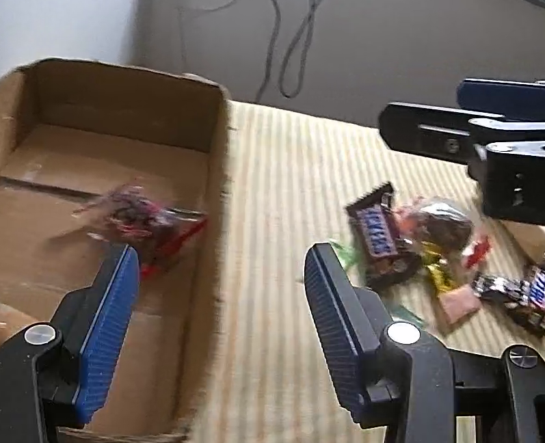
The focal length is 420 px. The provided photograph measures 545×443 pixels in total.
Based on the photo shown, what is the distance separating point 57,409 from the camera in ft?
0.211

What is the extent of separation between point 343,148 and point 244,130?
0.313 ft

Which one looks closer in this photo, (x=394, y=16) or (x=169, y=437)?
(x=169, y=437)

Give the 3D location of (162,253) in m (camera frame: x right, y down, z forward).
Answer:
(-0.061, 0.019, 0.231)

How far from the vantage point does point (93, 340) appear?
77 mm

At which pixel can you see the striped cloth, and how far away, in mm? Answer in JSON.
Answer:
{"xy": [284, 409], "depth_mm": 205}

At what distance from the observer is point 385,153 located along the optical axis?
403 millimetres

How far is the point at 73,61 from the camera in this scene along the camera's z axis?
282 mm

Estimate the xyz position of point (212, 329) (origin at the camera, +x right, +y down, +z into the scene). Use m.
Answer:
(-0.023, 0.043, 0.162)

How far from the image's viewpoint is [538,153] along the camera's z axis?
94mm

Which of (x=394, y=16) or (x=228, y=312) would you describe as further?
(x=394, y=16)

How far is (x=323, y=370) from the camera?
0.745 feet

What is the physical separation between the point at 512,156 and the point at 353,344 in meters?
0.062

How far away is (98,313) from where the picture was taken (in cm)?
8.4

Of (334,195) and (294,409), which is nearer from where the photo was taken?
(294,409)

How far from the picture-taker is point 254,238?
11.36 inches

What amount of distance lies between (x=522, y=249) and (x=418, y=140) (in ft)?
0.904

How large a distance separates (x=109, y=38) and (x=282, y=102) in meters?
0.342

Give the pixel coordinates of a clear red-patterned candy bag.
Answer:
(141, 218)
